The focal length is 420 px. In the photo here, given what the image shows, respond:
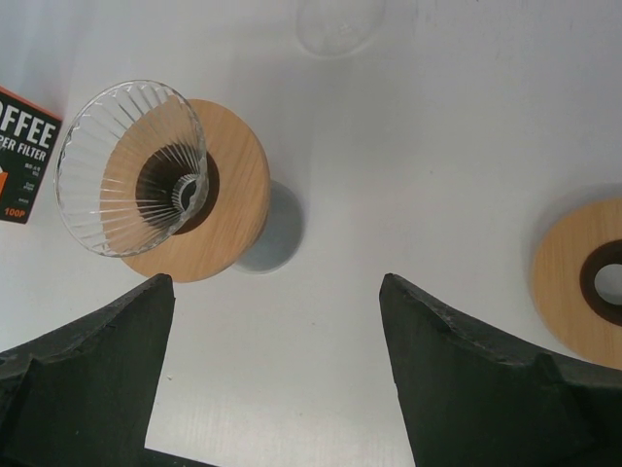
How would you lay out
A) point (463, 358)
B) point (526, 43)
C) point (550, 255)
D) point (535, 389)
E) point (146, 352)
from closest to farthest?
point (535, 389), point (463, 358), point (146, 352), point (550, 255), point (526, 43)

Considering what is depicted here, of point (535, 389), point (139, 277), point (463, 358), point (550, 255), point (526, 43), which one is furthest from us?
point (139, 277)

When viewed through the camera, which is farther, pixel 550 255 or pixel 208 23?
pixel 208 23

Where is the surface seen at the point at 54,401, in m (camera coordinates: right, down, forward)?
(-0.043, 0.028, 0.067)

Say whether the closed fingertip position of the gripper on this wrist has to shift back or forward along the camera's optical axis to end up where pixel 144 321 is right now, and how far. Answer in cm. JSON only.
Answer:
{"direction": "back", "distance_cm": 3.7}

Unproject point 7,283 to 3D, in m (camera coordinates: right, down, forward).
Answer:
(-0.359, 0.059, 0.466)

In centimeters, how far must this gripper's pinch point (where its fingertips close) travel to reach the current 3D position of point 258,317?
24.8

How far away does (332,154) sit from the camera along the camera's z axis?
0.39 m

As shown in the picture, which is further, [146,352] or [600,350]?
[600,350]

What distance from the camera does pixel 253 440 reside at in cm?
37.2

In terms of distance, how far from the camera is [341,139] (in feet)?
1.28

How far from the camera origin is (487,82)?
1.199ft

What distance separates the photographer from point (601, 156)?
337mm

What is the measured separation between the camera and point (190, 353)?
15.65 inches

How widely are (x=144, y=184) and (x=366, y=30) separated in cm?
26.2

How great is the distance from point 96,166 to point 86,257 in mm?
233

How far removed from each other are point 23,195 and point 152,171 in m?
0.29

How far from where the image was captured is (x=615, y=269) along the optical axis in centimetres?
32.0

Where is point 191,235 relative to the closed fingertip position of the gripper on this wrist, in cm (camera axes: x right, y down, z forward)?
(-6.2, -1.6, 10.6)

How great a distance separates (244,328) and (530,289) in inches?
9.52

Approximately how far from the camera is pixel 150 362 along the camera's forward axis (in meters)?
0.12

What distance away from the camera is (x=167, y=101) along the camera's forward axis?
23.0cm

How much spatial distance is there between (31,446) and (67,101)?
1.723 ft

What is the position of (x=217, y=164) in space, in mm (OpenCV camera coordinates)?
(-59, -43, 257)

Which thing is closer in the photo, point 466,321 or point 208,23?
point 466,321

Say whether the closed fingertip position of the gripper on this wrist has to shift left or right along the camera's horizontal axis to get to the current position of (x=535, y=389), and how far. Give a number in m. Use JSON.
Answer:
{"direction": "right", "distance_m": 0.045}

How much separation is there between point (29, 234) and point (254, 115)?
0.995 feet
